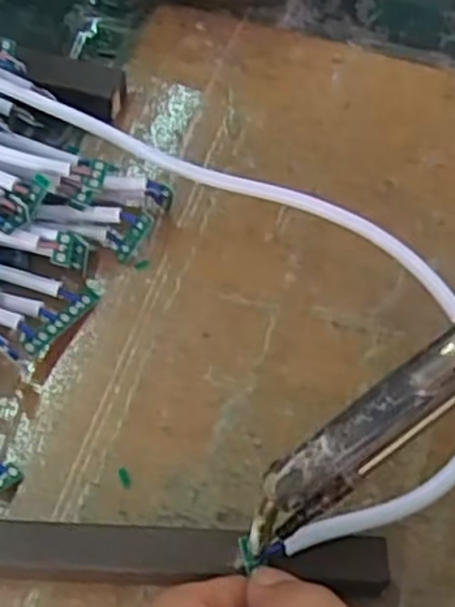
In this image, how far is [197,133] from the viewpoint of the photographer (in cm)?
36.7

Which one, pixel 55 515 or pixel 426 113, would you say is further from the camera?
pixel 426 113

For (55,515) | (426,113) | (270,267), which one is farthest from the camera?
(426,113)

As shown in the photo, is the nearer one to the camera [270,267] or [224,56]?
[270,267]

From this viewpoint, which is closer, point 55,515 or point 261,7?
point 55,515

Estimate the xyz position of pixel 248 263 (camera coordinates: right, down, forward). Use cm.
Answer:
(0.8, -1.7, 33.6)

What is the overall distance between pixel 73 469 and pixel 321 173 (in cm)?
16.7

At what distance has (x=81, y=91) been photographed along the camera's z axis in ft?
1.169

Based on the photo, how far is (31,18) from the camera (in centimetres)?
40.4

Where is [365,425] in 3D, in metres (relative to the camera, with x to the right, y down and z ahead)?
(0.038, 0.034, 0.227)

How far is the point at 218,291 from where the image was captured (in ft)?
1.074

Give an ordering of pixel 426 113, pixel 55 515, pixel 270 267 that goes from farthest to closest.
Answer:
pixel 426 113
pixel 270 267
pixel 55 515

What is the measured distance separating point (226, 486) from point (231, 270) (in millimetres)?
91

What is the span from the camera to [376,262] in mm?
338

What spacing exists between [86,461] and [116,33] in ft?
0.738

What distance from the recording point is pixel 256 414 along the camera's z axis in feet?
0.992

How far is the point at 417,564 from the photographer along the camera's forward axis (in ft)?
0.920

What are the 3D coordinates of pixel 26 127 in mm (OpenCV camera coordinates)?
(-87, -76, 340)

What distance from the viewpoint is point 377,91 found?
0.384 meters

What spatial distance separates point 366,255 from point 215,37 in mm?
143

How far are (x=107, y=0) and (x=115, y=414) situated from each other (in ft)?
0.757

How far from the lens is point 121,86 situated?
0.368 metres

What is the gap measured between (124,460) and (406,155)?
18.7 cm
